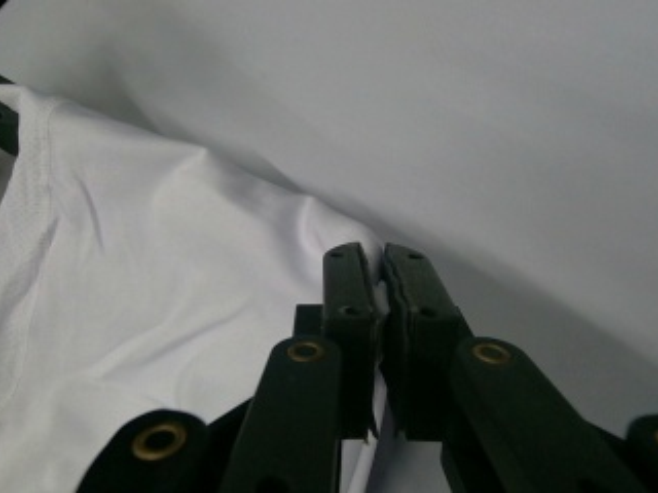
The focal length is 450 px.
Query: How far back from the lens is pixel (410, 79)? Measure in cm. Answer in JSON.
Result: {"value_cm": 16.1}
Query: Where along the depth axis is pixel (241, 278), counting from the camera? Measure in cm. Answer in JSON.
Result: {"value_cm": 14.3}
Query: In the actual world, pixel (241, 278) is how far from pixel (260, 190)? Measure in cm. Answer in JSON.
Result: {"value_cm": 3.5}
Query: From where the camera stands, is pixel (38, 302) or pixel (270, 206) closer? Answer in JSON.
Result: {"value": "pixel (270, 206)"}
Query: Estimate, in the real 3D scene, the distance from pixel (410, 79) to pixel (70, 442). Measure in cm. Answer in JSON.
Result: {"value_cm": 18.4}
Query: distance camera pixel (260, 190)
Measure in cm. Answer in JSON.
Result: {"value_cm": 16.1}
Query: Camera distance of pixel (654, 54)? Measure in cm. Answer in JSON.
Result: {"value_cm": 12.4}
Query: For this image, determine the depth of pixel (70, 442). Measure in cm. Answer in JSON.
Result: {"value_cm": 16.6}
